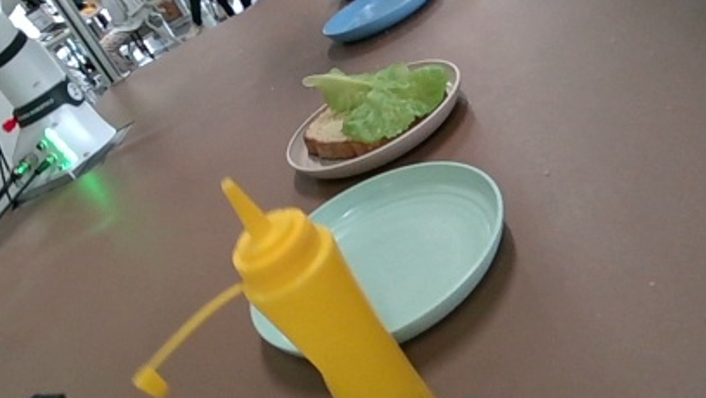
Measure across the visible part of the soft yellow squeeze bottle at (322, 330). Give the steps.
True size ≈ 3.7 cm
Opposite edges: (297, 346), (367, 302)
Size in the image = √((367 - 297)² + (346 - 302)²) = 83 px
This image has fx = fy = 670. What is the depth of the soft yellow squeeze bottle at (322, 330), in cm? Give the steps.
Distance = focal length · true size / size in the image = 670 · 3.7 / 83 = 29.9 cm
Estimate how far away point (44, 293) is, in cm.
79.5
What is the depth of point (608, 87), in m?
0.551
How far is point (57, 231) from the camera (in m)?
0.988
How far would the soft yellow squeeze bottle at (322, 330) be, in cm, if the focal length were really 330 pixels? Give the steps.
Distance = focal length · true size / size in the image = 330 · 3.7 / 83 = 14.7 cm
